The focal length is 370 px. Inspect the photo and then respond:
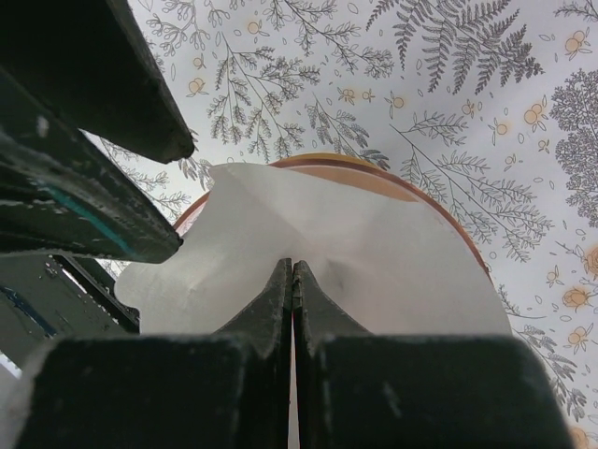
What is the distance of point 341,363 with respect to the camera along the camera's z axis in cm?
3.3

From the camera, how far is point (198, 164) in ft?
1.06

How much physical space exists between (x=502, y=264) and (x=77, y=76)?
1.109 feet

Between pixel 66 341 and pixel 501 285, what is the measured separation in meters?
0.36

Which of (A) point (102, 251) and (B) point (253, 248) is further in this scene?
(B) point (253, 248)

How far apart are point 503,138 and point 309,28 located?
0.18 metres

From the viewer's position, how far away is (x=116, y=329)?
0.36 metres

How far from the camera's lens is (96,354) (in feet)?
0.11

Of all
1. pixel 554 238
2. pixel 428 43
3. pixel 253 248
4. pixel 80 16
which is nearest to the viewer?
pixel 80 16

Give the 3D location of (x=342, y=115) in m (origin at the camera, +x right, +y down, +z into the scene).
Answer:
(0.038, -0.093, 0.308)

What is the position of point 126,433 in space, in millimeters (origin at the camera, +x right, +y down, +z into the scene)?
(-14, 17, 29)

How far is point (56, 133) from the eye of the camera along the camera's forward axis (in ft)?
0.18

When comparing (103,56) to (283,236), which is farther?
(283,236)

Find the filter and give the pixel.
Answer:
[374,253]

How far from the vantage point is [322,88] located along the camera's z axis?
30.5cm

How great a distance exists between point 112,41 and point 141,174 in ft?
0.88

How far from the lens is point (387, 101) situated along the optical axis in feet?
0.99

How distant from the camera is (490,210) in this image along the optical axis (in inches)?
12.34
